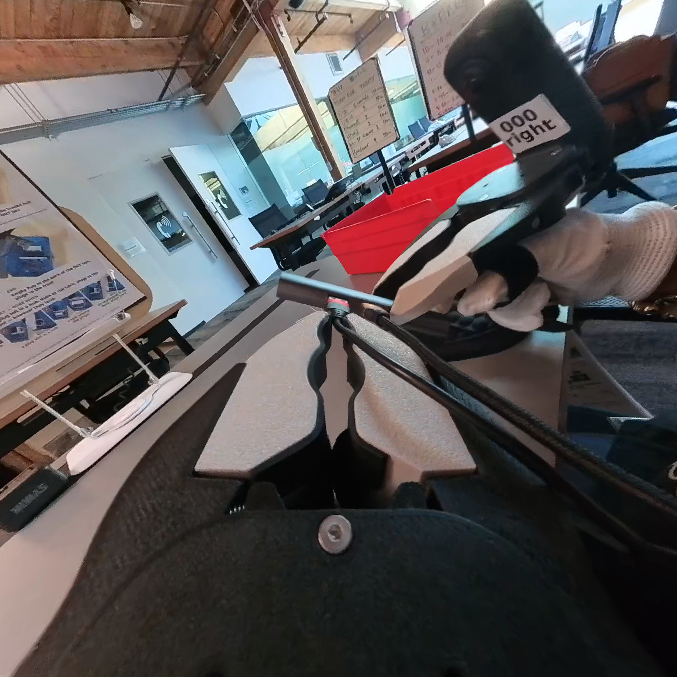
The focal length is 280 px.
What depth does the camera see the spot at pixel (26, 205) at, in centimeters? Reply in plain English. Looking through the camera, the spot at pixel (26, 205) is about 46.9 centimeters away.
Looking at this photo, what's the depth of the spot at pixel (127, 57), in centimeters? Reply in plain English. From the viewpoint of this photo, the spot at pixel (127, 57) is 359.4 centimeters away.
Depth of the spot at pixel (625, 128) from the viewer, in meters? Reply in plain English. The spot at pixel (625, 128) is at a depth of 1.352 meters.
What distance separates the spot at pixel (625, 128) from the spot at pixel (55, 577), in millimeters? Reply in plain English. The straight-line distance between the spot at pixel (625, 128) and the spot at pixel (55, 577) is 2313 millimeters.
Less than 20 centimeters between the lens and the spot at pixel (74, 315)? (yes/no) no
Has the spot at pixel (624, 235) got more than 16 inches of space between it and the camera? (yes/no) no
